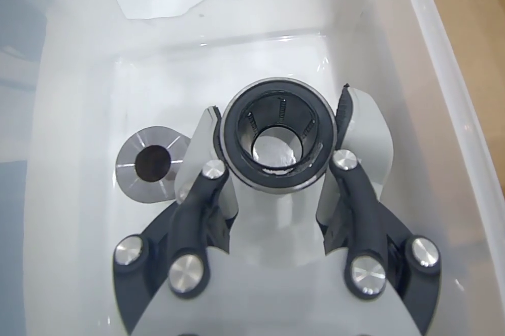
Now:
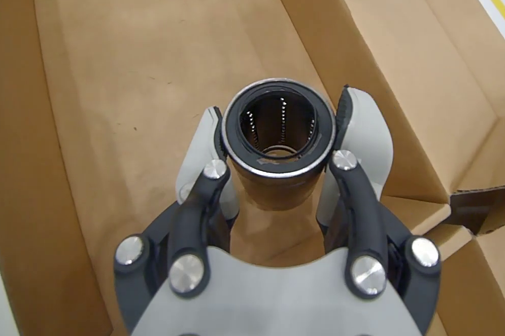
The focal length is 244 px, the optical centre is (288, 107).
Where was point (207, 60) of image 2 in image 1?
[460, 3]
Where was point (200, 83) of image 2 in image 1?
[456, 21]
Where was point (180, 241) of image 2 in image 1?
on the gripper
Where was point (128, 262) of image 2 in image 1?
on the gripper
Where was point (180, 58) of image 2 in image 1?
out of view
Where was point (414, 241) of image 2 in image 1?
on the gripper
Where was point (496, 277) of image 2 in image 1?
out of view
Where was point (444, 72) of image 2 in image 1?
out of view
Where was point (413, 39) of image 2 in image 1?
out of view
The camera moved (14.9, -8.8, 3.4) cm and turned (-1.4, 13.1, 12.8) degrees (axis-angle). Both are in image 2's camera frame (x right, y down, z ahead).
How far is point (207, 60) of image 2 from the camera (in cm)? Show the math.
Same point in image 1: (460, 3)
Lens distortion: too large to triangulate
Depth ~ 20.2 cm
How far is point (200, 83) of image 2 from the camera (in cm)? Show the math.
Same point in image 1: (456, 21)
Lens distortion: too large to triangulate
Depth ~ 19.5 cm
